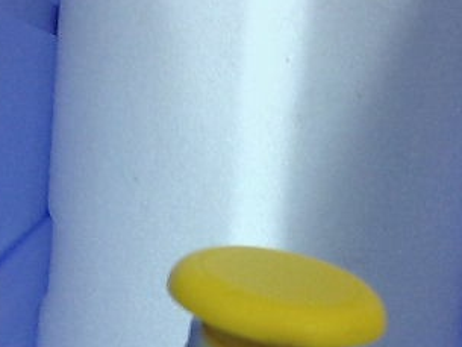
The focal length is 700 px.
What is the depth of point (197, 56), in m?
0.270
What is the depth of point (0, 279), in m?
0.208
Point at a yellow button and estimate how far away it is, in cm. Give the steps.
Location: (277, 306)
Opposite edges: (184, 306), (382, 306)
Apparent size = 382 - 184 = 198 px
True size ≈ 4.0 cm
Distance = focal length * true size / apparent size = 700 * 4.0 / 198 = 14.1 cm
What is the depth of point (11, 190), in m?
0.218
